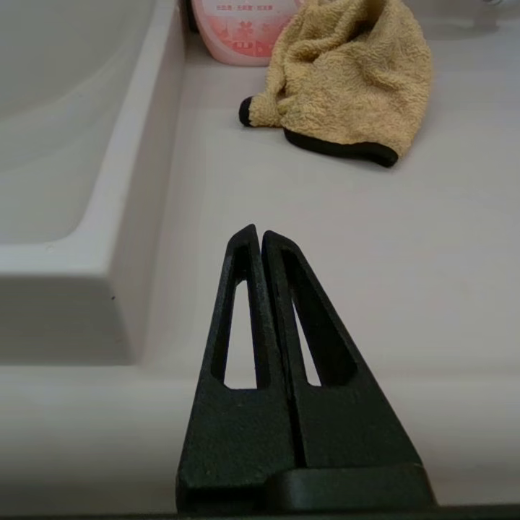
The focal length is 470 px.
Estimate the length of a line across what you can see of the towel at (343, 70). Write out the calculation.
Real span ≈ 12.2 cm
Endpoints: (276, 44), (427, 103)
Span in pixels = √((427 − 276)² + (103 − 44)²) = 162 px
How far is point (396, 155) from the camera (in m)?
0.299
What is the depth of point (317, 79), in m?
0.315
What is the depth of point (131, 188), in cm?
20.3
